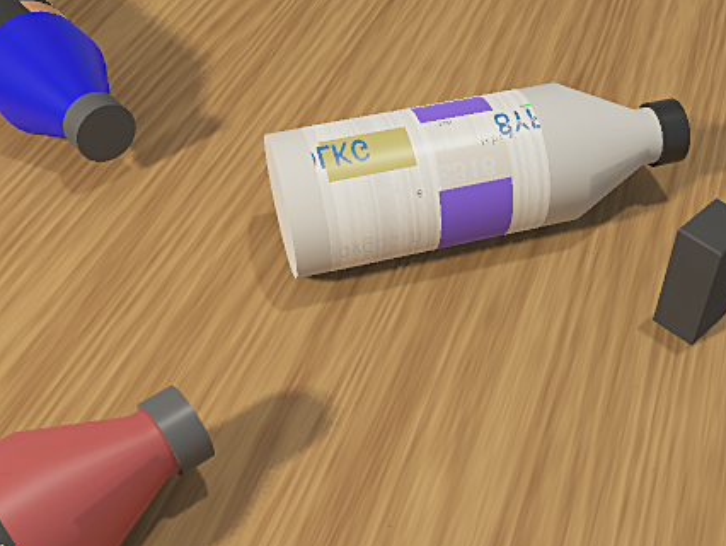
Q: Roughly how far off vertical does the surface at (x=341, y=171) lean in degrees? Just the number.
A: 59
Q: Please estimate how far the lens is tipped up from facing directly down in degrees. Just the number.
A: 44
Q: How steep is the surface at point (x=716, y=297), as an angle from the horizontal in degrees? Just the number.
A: 89
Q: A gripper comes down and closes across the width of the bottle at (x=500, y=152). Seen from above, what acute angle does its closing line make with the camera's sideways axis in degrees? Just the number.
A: 78
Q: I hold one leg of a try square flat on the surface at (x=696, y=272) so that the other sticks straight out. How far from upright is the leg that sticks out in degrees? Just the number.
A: 90
